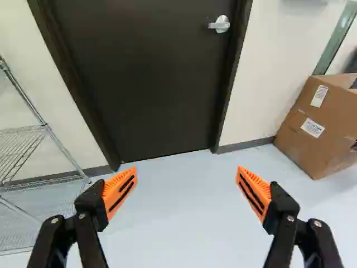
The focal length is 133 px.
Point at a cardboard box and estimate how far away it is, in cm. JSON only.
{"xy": [304, 148], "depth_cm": 114.4}
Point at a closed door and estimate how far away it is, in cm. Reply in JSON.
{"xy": [145, 83], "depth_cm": 86.1}
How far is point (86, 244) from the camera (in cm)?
8.4
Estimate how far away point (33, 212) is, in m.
0.884
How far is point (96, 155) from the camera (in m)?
1.053
